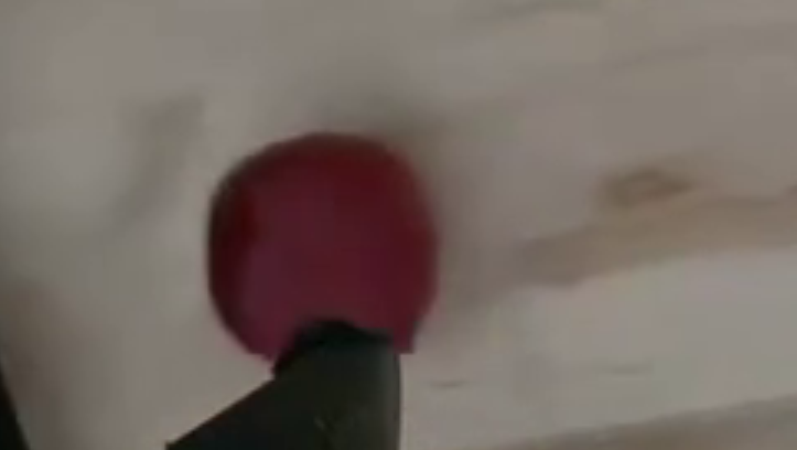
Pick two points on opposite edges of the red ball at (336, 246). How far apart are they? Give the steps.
True size ≈ 4.6 cm
Opposite edges: (205, 261), (438, 236)
Size in the image = sqrt((438 - 205)^2 + (261 - 236)^2) = 234 px
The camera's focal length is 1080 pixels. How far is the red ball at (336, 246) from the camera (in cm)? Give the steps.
Depth = focal length * true size / size in the image = 1080 * 4.6 / 234 = 21.2 cm
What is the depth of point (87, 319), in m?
0.254
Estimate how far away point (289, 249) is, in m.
0.205
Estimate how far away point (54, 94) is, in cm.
24.0
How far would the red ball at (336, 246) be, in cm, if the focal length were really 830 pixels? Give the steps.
Depth = focal length * true size / size in the image = 830 * 4.6 / 234 = 16.3 cm
